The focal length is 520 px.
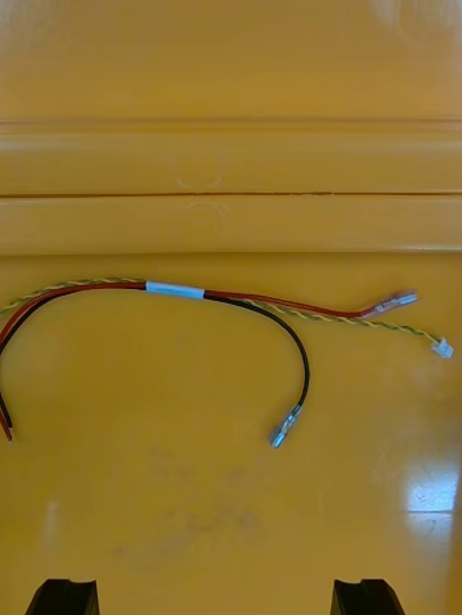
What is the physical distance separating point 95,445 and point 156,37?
166 millimetres

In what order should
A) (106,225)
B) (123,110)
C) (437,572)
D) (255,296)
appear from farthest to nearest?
(437,572)
(255,296)
(123,110)
(106,225)

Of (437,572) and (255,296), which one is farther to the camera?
(437,572)

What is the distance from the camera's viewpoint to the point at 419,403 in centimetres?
23.0

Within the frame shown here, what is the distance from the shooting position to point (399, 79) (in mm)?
190

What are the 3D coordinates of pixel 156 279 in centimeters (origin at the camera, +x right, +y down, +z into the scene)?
(-3.0, -1.1, 20.9)

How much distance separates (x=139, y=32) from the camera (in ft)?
0.598

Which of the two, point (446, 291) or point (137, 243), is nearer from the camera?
point (137, 243)

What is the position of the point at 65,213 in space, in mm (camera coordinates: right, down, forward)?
(-43, -24, 136)

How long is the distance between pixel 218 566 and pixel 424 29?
247 mm

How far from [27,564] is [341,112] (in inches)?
9.89

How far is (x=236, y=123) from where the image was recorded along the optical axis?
0.628ft

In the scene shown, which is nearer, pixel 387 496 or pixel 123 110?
pixel 123 110

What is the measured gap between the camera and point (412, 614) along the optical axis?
269 millimetres

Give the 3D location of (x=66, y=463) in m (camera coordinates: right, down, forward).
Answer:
(-0.076, 0.072, 0.233)

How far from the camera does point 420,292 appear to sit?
21.5 cm

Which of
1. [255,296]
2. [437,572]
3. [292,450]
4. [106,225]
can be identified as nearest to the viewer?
[106,225]

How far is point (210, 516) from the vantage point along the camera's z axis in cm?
24.4

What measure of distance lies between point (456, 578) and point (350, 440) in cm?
10.6

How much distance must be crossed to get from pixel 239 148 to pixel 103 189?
3.6 cm

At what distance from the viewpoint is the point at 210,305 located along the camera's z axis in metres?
0.213

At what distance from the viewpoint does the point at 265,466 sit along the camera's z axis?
0.237 metres
